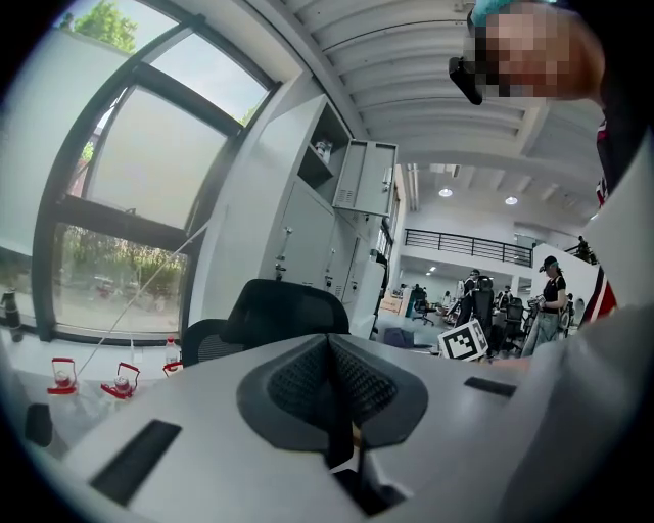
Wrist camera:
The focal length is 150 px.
<question>Could you figure out which of the spot at pixel 201,176 and the spot at pixel 430,176 is farther away? Answer in JSON.</question>
<answer>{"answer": "spot at pixel 430,176"}</answer>
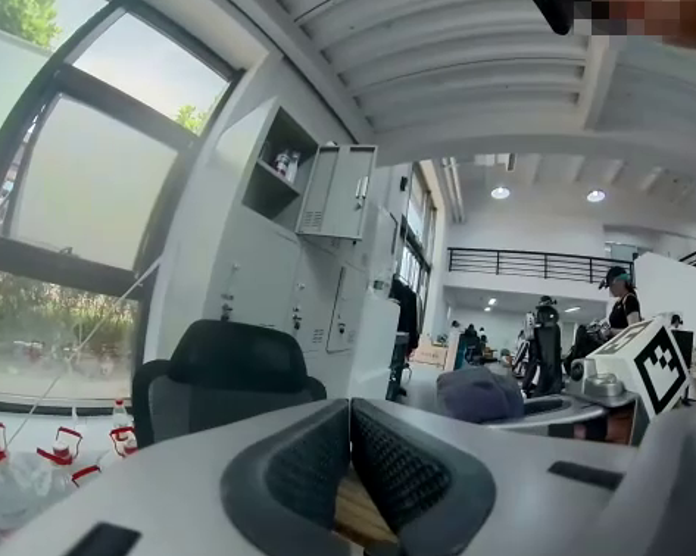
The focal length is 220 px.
<question>Could you figure out which of the spot at pixel 233,234 and the spot at pixel 331,200 is farther away? Answer in JSON.</question>
<answer>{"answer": "spot at pixel 331,200"}</answer>
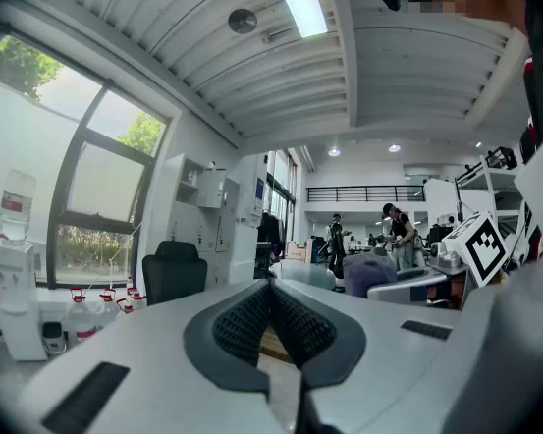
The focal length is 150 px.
<question>Could you figure out which of the spot at pixel 148,196 and the spot at pixel 230,112 is farther away? Answer in JSON.</question>
<answer>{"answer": "spot at pixel 230,112"}</answer>
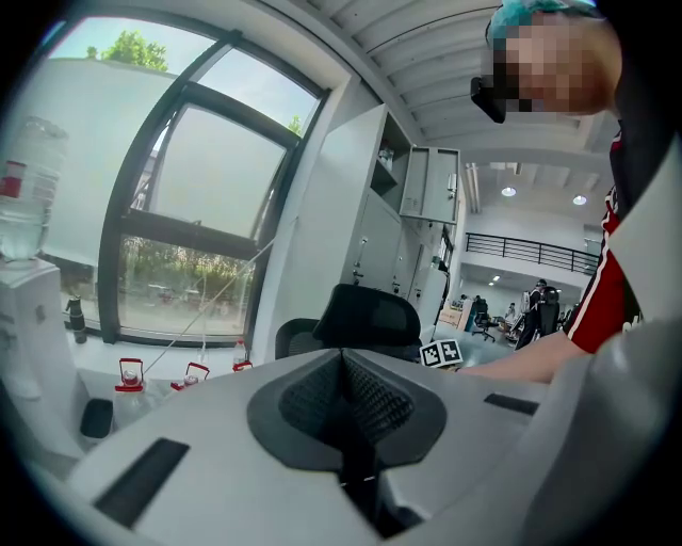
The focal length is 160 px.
<question>Could you figure out which of the spot at pixel 239,228 and the spot at pixel 401,304 is farther away? Answer in JSON.</question>
<answer>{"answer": "spot at pixel 239,228"}</answer>
